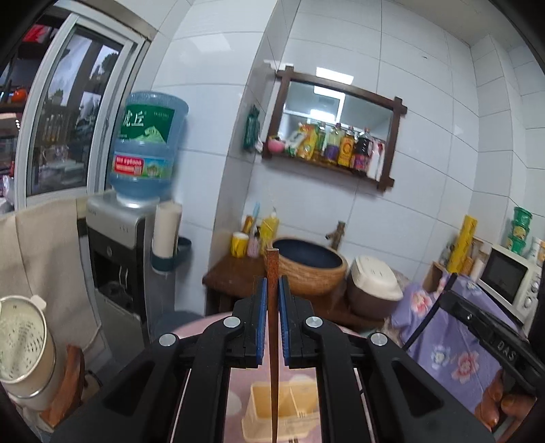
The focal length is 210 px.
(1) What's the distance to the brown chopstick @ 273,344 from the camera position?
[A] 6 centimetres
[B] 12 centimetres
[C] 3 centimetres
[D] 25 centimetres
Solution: [B]
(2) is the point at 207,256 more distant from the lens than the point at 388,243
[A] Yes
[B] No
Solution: [B]
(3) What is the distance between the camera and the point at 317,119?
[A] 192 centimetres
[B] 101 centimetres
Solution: [B]
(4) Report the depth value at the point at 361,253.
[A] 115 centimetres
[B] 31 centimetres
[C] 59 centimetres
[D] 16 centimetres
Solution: [A]
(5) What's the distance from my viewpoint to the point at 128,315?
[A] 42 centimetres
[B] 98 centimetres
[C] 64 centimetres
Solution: [C]
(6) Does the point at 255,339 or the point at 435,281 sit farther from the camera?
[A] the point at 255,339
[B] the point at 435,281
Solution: [B]
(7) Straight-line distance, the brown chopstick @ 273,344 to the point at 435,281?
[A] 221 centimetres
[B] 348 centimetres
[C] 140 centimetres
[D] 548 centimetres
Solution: [C]
